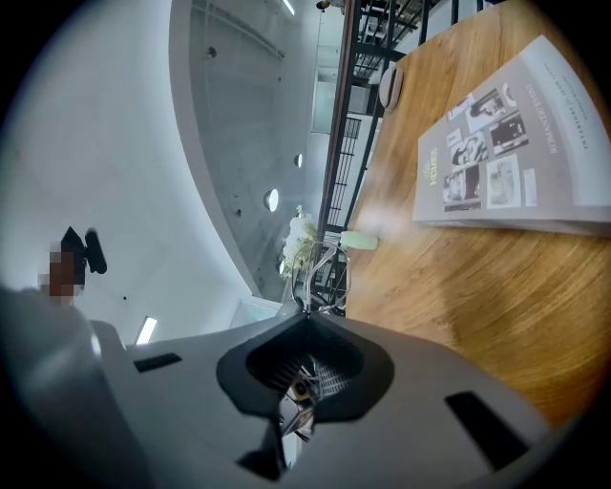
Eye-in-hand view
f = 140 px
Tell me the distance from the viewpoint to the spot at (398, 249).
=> 1.0 feet
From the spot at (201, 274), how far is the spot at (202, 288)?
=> 1.1 feet
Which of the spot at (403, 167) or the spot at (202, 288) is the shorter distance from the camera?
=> the spot at (403, 167)
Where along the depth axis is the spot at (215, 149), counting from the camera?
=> 7.1 feet
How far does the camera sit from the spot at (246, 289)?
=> 9.1 feet
